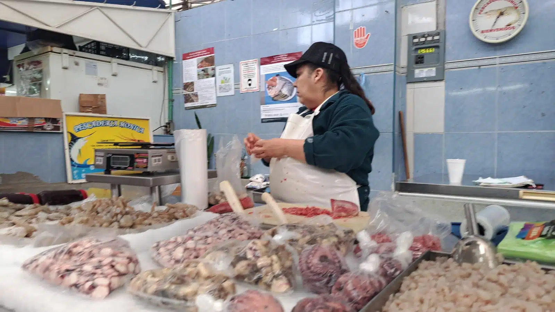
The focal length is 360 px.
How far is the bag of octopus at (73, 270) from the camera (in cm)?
77.7
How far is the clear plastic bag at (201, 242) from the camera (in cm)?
95.4
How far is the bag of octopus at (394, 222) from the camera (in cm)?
107.4
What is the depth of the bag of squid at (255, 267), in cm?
75.2
